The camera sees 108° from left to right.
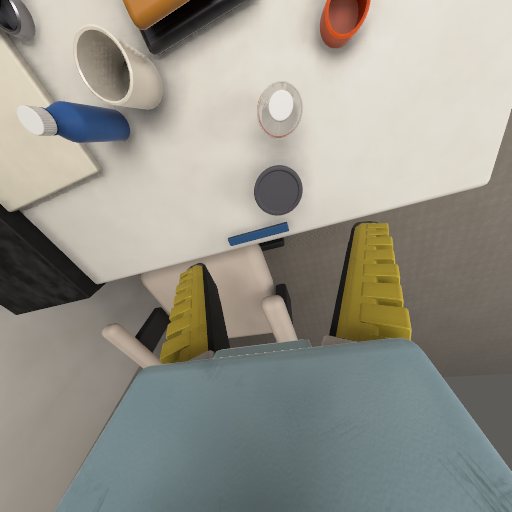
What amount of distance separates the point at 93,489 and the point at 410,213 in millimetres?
1451

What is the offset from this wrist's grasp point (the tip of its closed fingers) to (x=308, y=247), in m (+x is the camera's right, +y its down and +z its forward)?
(0.350, -0.063, 1.138)

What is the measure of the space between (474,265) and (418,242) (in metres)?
0.457

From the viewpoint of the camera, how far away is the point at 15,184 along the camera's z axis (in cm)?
38.3

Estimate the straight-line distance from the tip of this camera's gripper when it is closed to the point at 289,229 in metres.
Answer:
0.279

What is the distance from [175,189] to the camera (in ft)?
1.240

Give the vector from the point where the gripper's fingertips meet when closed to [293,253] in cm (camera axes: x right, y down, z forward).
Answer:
(25.3, -2.1, 117.5)

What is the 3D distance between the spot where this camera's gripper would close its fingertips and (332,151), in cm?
28.2

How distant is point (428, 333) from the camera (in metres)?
1.654

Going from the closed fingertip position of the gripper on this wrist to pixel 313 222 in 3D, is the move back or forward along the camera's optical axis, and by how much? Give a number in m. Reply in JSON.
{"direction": "forward", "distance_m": 0.252}

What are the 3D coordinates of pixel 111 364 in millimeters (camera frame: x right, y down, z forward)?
(-742, 557, 944)

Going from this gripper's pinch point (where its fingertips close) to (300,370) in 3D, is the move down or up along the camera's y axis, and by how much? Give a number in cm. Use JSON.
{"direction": "down", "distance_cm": 2.3}

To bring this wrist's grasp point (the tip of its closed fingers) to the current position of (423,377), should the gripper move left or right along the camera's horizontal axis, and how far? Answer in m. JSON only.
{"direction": "right", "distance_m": 0.017}

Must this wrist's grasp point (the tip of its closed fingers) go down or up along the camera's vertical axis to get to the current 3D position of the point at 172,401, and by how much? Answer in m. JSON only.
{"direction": "down", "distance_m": 0.033}

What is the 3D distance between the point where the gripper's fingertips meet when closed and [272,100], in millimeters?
169

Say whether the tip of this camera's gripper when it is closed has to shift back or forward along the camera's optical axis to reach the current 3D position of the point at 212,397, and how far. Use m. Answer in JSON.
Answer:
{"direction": "back", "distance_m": 0.096}

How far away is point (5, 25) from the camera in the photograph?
0.259m

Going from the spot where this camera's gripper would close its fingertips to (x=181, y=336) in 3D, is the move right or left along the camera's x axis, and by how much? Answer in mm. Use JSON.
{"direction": "left", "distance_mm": 48}

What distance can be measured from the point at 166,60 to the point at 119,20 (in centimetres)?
6.9

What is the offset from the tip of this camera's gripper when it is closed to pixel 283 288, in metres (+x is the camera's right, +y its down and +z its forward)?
(0.093, 0.124, 0.583)
